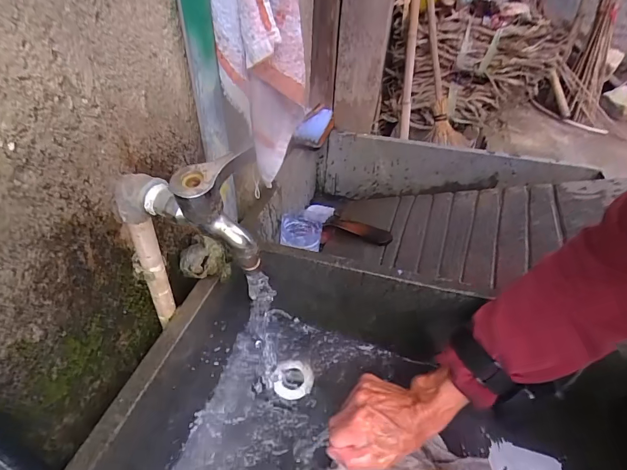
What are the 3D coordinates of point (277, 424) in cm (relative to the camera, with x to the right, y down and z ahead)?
(-4.6, 24.2, 48.7)

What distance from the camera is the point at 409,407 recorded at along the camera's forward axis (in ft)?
1.326

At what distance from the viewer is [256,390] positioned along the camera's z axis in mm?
521

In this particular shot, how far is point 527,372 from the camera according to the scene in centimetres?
36.9

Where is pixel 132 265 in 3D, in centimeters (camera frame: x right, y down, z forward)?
(-17.1, 2.9, 36.3)

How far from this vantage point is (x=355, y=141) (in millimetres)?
781

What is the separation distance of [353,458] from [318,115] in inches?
23.55

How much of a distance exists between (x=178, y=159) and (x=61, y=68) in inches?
6.26

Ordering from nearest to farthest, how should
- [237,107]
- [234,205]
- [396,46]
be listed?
[237,107] < [234,205] < [396,46]

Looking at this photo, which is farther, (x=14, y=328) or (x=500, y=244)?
(x=500, y=244)

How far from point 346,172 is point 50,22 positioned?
0.644 m

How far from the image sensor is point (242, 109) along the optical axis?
17.73 inches

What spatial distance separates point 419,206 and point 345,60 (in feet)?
4.666

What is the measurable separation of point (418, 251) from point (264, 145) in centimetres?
30.2

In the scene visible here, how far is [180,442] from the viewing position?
0.463m

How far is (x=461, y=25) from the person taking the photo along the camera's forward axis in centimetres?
185.1

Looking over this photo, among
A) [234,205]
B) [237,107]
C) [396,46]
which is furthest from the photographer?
[396,46]

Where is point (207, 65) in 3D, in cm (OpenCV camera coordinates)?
(-11.0, -17.6, 39.6)

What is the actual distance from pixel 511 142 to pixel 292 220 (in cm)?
234.3

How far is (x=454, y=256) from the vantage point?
23.17 inches

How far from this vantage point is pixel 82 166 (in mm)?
287

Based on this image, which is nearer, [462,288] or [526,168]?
[462,288]

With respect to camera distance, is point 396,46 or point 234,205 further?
point 396,46
